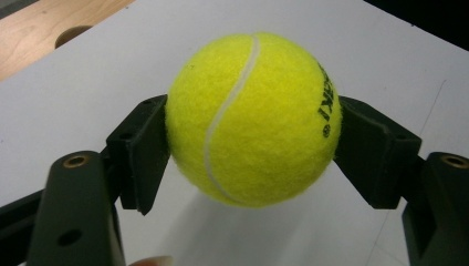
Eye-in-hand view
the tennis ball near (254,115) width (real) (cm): 6
